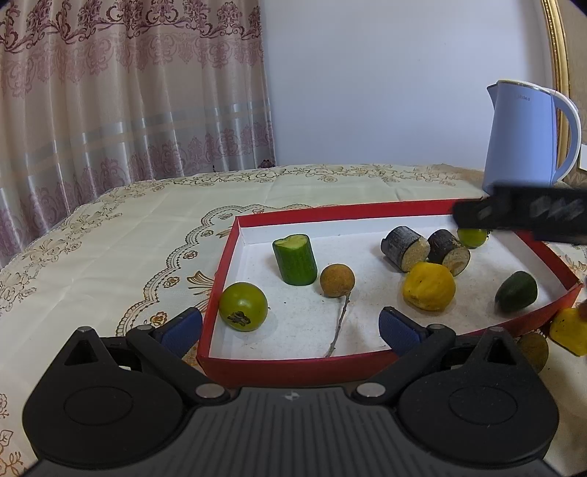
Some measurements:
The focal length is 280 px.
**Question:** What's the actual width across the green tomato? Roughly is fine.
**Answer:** 35 mm

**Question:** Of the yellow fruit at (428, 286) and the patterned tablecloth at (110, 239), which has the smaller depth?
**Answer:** The yellow fruit

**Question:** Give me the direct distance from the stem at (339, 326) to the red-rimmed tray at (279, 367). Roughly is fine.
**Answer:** 69 mm

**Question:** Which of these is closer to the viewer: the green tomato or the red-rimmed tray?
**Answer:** The red-rimmed tray

